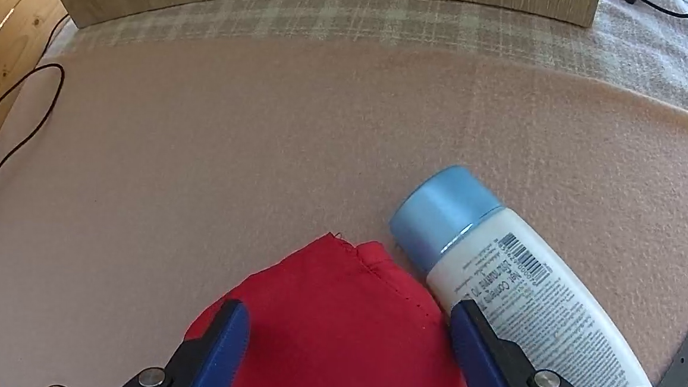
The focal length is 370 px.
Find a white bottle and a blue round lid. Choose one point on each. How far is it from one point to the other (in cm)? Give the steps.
White bottle: pixel (473, 249), depth ≈ 12.5 cm
Blue round lid: pixel (453, 201), depth ≈ 13.7 cm
Offset in the image plane ≈ 1.8 cm
Depth offset = 13.7 - 12.5 = 1.2 cm
Straight-line distance = √(offset in the image plane² + depth offset²) = √(1.8² + 1.2²) = 2.2 cm
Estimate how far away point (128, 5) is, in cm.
29.0
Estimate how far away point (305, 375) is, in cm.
10.6
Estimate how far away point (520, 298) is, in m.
0.113
